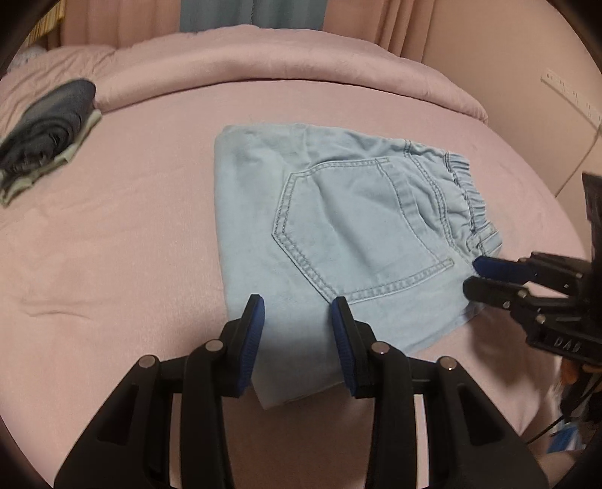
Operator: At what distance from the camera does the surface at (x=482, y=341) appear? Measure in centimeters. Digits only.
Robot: 12.2
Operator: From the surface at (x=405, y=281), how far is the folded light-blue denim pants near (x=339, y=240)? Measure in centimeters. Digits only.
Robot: 4.8
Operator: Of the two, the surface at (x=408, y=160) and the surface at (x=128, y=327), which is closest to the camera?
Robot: surface at (x=128, y=327)
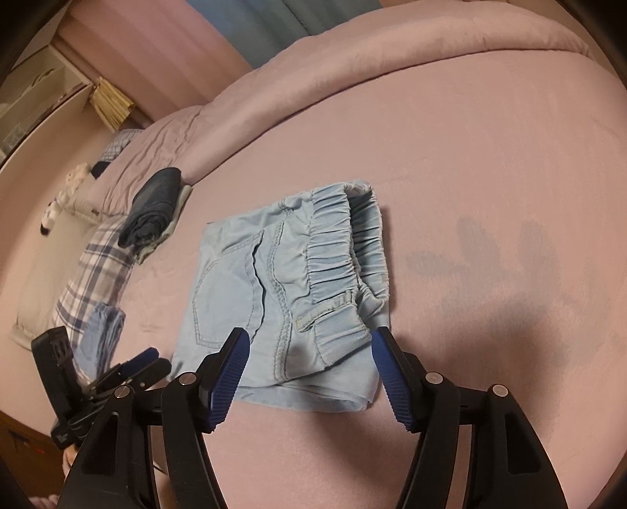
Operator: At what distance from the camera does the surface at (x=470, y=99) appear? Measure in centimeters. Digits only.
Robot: 19.1
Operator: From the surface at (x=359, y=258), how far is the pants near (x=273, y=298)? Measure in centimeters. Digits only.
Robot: 6.8
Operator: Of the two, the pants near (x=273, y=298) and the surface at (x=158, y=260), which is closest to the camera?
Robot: pants near (x=273, y=298)
